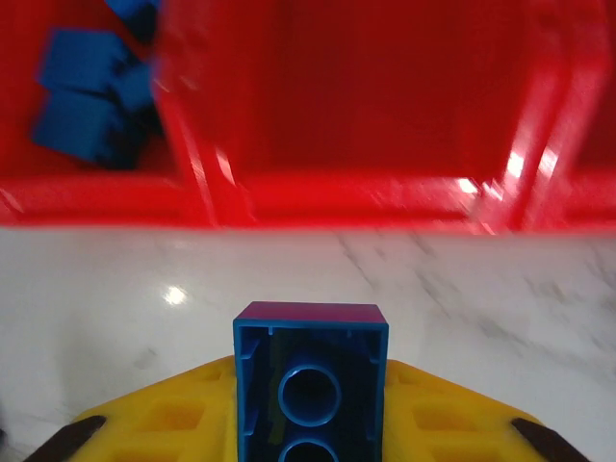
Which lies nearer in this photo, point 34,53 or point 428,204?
point 428,204

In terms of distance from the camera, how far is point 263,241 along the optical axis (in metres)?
0.196

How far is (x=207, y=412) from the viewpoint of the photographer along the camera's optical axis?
2.61 inches

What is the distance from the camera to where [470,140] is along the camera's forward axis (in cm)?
16.6

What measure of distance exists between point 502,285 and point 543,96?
91 mm

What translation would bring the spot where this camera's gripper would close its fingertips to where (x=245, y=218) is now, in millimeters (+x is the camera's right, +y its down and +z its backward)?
(-27, -43, -69)

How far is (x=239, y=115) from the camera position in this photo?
0.155 meters

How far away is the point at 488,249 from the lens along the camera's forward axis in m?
0.178

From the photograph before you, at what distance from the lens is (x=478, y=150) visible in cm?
15.0

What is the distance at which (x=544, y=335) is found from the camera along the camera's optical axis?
0.548ft

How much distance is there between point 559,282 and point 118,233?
0.736ft

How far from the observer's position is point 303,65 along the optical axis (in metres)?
0.208

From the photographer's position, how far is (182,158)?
146 millimetres

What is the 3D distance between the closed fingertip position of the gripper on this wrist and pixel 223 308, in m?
0.109

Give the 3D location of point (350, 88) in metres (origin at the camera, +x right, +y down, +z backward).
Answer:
(0.023, -0.078, -0.201)

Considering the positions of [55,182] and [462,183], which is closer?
[462,183]

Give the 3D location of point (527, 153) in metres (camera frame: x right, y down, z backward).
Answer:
(0.074, -0.027, -0.126)

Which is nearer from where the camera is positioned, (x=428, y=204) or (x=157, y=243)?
(x=428, y=204)

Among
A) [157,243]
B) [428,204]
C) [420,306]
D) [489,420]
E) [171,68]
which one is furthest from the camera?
[157,243]

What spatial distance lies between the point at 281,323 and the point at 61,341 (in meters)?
0.185

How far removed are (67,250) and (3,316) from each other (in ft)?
0.169

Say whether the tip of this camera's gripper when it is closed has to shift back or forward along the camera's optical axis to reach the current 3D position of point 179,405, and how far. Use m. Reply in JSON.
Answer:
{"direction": "back", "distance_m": 0.023}

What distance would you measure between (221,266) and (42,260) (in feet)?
0.356

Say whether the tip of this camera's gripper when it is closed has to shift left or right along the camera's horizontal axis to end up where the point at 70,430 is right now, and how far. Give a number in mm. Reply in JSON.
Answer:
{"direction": "left", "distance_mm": 39}

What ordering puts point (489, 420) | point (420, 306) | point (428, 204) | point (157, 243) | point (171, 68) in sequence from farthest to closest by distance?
point (157, 243) > point (420, 306) > point (428, 204) > point (171, 68) > point (489, 420)

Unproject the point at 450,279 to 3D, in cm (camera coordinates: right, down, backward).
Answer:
(6.7, 2.1, -17.8)

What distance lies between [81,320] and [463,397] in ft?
0.665
